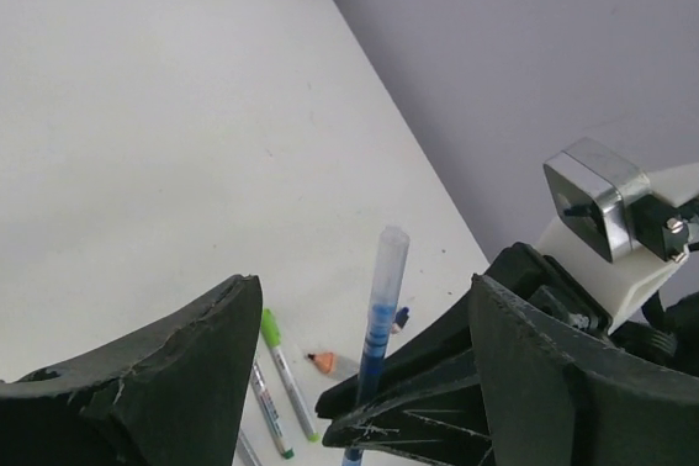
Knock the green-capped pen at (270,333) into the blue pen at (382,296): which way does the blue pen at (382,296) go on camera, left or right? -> Right
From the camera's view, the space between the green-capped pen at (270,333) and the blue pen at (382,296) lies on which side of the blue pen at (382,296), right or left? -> Left
